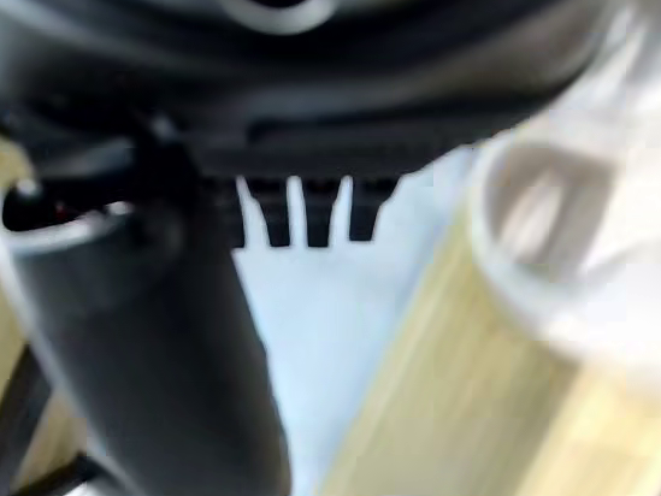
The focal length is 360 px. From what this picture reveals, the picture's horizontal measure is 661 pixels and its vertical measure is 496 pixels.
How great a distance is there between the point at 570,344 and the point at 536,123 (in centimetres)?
12.0

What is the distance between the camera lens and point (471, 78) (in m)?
0.051

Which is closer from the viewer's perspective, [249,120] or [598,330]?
[249,120]

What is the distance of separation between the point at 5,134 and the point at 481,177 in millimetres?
205

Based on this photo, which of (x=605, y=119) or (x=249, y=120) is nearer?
(x=249, y=120)

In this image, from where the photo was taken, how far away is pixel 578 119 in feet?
0.599

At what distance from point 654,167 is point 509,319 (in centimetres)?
15.3

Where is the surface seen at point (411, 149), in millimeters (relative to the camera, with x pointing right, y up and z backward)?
(14, 17, -62)

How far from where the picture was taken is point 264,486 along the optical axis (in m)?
0.071

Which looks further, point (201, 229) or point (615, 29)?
point (615, 29)

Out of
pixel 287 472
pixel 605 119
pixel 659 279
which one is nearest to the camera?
pixel 287 472

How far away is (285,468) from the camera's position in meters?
0.074

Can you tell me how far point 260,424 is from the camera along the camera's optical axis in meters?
0.066

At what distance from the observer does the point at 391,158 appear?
6.5 centimetres

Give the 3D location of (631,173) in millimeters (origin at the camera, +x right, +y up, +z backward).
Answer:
(125, 31, -155)

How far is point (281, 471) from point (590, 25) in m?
0.090

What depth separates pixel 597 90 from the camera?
0.187 m

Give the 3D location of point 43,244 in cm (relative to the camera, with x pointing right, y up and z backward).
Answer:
(-3.7, 0.0, -4.5)

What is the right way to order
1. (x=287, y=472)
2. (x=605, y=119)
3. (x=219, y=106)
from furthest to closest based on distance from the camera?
(x=605, y=119), (x=287, y=472), (x=219, y=106)

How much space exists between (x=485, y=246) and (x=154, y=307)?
0.607ft

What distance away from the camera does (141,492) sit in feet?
0.209

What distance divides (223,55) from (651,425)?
0.174 m

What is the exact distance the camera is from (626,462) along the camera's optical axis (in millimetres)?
131
